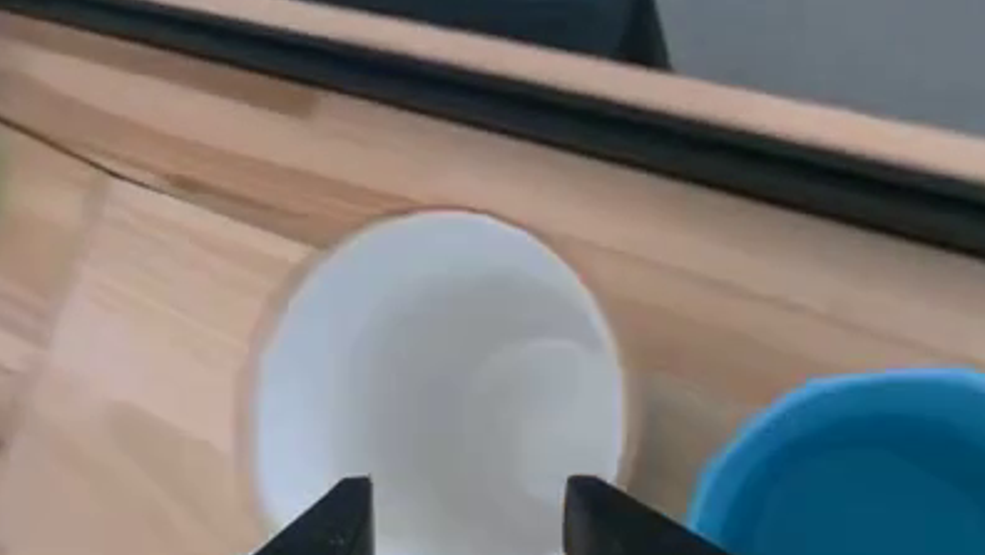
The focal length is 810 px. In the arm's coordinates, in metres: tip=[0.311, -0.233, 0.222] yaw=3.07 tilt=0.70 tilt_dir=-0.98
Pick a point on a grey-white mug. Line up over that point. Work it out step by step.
Grey-white mug: pixel (434, 389)
Where the gripper would land: (702, 511)
Gap right in the picture ≈ -0.040 m
Gap up in the picture ≈ 0.028 m
Picture right, in the arm's axes = (cos(yaw), sin(yaw)) = (cos(3.07), sin(3.07)) = (-0.997, 0.072)
Picture up, in the arm's axes = (-sin(yaw), cos(yaw)) = (-0.072, -0.997)
Move = gap right · picture right + gap up · picture up = -0.040 · (-0.997, 0.072) + 0.028 · (-0.072, -0.997) = (0.038, -0.031) m
Target = tip + move = (0.311, -0.233) + (0.038, -0.031) = (0.349, -0.264) m
Distance to move = √(0.038² + (-0.031)²) = 0.049 m
Lined up already (within 0.02 m)? 0.049 ≥ 0.02, so no
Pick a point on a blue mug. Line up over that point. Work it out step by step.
Blue mug: pixel (931, 513)
Where the gripper would land: (702, 511)
Gap right in the picture ≈ 0.069 m
Gap up in the picture ≈ -0.002 m
Picture right, in the arm's axes = (cos(yaw), sin(yaw)) = (cos(3.07), sin(3.07)) = (-0.997, 0.072)
Picture up, in the arm's axes = (-sin(yaw), cos(yaw)) = (-0.072, -0.997)
Move = gap right · picture right + gap up · picture up = 0.069 · (-0.997, 0.072) + (-0.002) · (-0.072, -0.997) = (-0.069, 0.007) m
Target = tip + move = (0.311, -0.233) + (-0.069, 0.007) = (0.242, -0.226) m
Distance to move = √((-0.069)² + 0.007²) = 0.069 m
Lined up already (within 0.02 m)? 0.069 ≥ 0.02, so no
